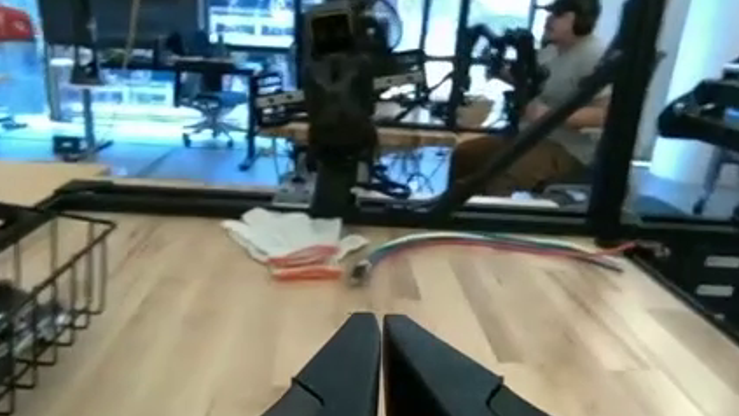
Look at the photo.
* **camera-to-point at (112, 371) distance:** 38.6 cm
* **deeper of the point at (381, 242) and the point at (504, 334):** the point at (381, 242)
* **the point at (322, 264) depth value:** 58.4 cm
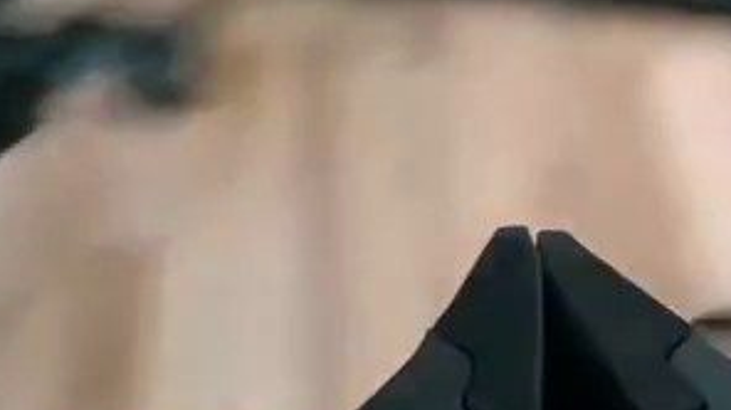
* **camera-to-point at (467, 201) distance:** 43.0 cm
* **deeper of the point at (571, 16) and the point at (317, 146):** the point at (571, 16)
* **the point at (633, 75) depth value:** 50.4 cm
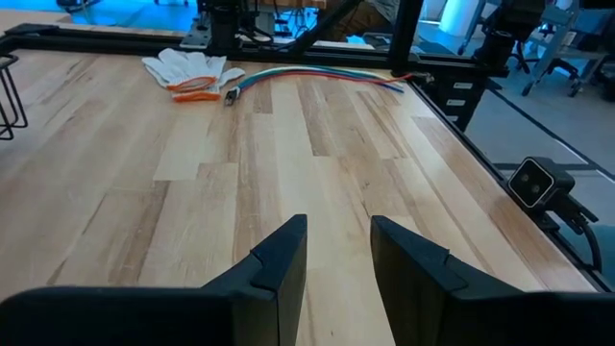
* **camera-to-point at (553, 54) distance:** 264.7 cm
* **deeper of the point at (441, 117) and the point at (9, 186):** the point at (441, 117)
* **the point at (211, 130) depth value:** 41.2 cm
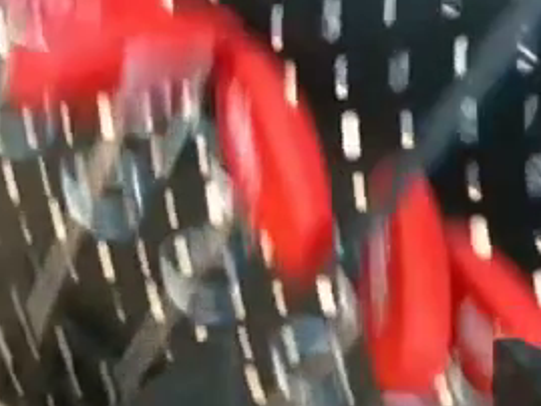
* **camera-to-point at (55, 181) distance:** 26.0 cm
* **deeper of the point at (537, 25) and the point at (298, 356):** the point at (298, 356)
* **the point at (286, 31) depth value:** 20.4 cm
